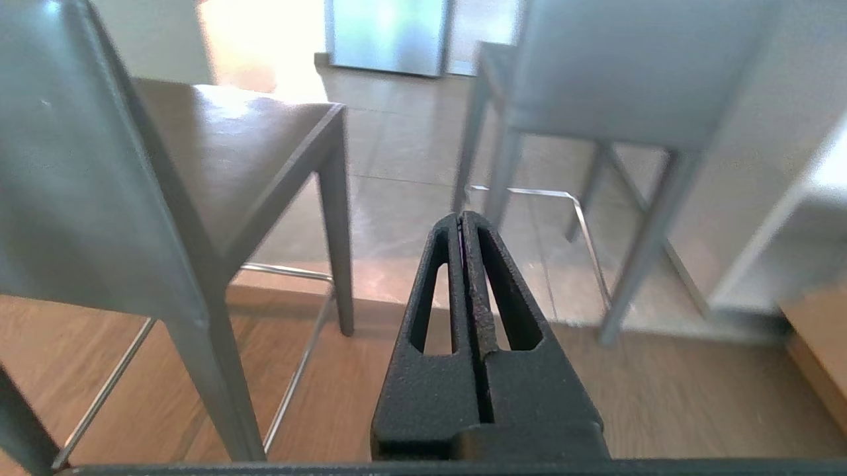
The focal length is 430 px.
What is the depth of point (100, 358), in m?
0.90
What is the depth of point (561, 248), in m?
1.34
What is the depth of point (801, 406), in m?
0.96
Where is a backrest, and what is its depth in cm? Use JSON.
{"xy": [630, 65], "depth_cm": 64.6}
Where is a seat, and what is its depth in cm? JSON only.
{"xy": [157, 169], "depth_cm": 27.0}
